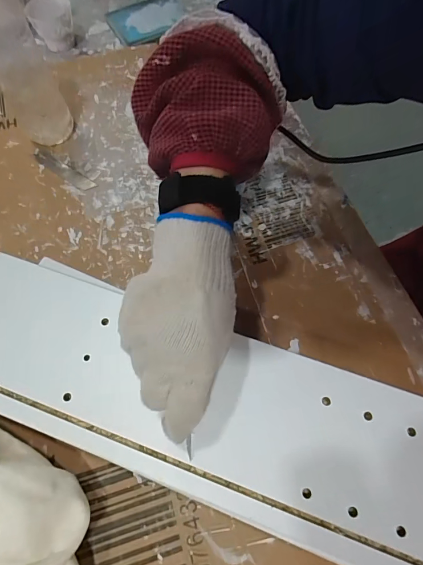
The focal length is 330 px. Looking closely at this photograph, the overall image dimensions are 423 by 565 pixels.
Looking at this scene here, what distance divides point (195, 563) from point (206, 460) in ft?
0.29

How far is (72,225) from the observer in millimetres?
379

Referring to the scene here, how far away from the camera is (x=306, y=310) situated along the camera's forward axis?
33.5 cm

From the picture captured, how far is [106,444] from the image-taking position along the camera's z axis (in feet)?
0.80

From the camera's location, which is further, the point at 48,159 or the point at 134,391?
the point at 48,159

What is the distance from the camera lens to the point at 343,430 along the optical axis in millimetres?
247

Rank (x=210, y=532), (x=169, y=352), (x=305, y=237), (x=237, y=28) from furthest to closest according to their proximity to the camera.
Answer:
(x=305, y=237)
(x=210, y=532)
(x=237, y=28)
(x=169, y=352)

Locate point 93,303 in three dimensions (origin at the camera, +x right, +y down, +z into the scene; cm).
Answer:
(-10.2, 1.8, 28.7)

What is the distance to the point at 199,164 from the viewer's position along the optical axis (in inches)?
9.15

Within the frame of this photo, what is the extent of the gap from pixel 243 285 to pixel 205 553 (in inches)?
9.01

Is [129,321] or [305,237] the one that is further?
[305,237]

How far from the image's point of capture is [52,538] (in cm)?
22.8

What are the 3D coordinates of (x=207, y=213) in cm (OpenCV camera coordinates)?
(-0.3, -4.7, 22.4)

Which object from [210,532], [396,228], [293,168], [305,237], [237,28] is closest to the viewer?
[237,28]

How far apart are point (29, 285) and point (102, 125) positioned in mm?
255

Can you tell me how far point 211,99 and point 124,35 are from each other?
392 mm

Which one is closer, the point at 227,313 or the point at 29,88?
the point at 227,313

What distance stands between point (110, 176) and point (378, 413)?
0.37m

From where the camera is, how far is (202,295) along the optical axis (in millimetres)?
211

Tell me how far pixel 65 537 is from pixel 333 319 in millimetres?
281

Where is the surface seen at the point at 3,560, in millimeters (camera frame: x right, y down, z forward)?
(-139, 185, 221)

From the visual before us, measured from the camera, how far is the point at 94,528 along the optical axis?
0.869 feet

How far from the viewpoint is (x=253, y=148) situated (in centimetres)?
24.3
